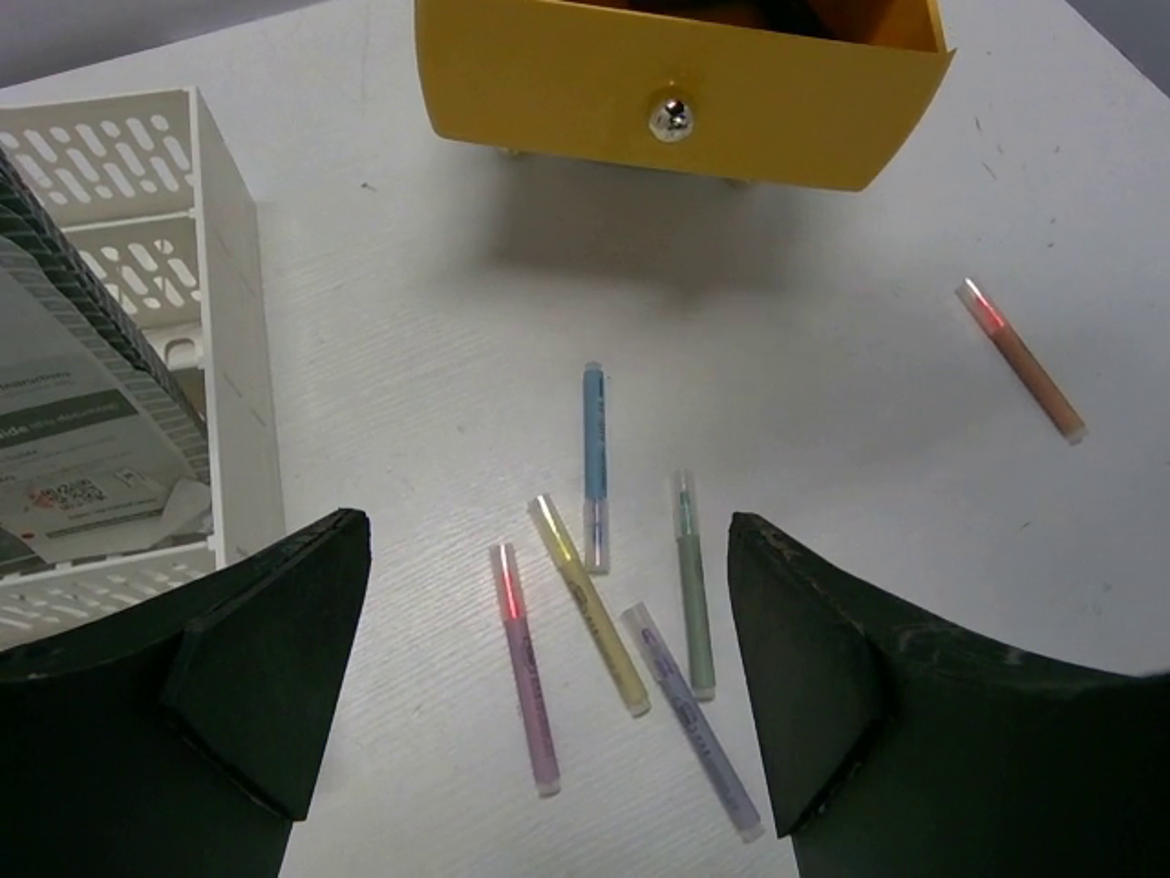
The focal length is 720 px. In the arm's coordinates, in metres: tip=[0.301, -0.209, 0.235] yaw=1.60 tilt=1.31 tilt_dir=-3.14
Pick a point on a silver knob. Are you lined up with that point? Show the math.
Silver knob: pixel (671, 119)
Spot straight below the gripper: (513, 664)
Gap right in the picture: about 0.056 m
Gap up in the picture: about 0.211 m
Picture right, in the arm's axes = (cos(yaw), sin(yaw)) = (cos(1.60), sin(1.60)) = (-0.029, 1.000)
Picture up, in the arm's axes = (-sin(yaw), cos(yaw)) = (-1.000, -0.029)
Move = gap right * picture right + gap up * picture up = 0.056 * (-0.029, 1.000) + 0.211 * (-1.000, -0.029) = (-0.213, 0.050) m
Goal = tip + move = (0.301, -0.209) + (-0.213, 0.050) = (0.088, -0.159) m
Distance to move = sqrt((-0.213)^2 + 0.050^2) = 0.219 m
Lined up (within 0.02 m)? 0.219 >= 0.02, so no
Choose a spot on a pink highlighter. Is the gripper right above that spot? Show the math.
Pink highlighter: pixel (542, 750)
Spot straight below the gripper: (513, 664)
Gap right in the picture: about 0.015 m
Gap up in the picture: about -0.038 m
Picture right, in the arm's axes = (cos(yaw), sin(yaw)) = (cos(1.60), sin(1.60)) = (-0.029, 1.000)
Picture up, in the arm's axes = (-sin(yaw), cos(yaw)) = (-1.000, -0.029)
Move = gap right * picture right + gap up * picture up = 0.015 * (-0.029, 1.000) + (-0.038) * (-1.000, -0.029) = (0.038, 0.016) m
Goal = tip + move = (0.301, -0.209) + (0.038, 0.016) = (0.339, -0.193) m
Distance to move = sqrt(0.038^2 + 0.016^2) = 0.041 m
Lined up (within 0.02 m)? 0.041 >= 0.02, so no
